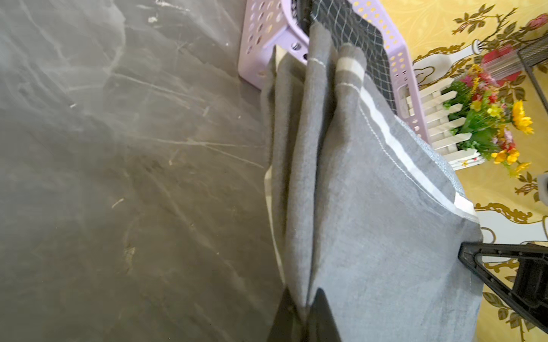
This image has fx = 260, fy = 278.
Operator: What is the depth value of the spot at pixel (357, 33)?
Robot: ~0.352 meters
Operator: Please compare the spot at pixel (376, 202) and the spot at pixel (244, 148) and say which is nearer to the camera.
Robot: The spot at pixel (376, 202)
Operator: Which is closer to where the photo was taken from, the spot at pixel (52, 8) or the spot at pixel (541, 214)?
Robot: The spot at pixel (52, 8)
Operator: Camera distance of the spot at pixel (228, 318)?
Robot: ~0.186 meters
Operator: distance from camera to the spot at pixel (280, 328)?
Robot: ~0.075 meters
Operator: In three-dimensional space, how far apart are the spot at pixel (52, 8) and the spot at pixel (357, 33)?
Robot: ~0.332 meters
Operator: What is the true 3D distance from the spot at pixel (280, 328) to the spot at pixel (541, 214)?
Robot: ~0.814 meters
